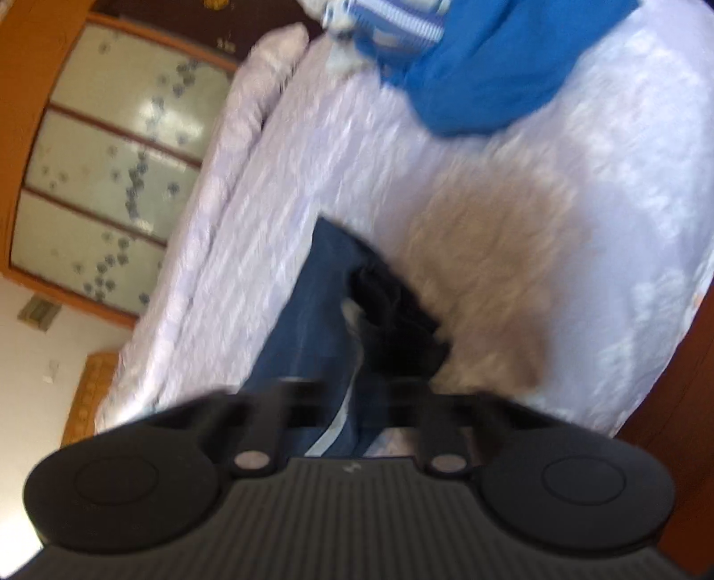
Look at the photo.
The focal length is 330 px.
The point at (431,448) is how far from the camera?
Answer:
6.0 centimeters.
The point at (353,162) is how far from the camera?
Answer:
30.1 centimeters.
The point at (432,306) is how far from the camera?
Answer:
15.5 centimeters.
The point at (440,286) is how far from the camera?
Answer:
16.0 centimeters.
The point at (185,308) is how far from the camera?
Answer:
100.8 centimeters.
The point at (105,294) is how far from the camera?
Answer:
208.4 centimeters.
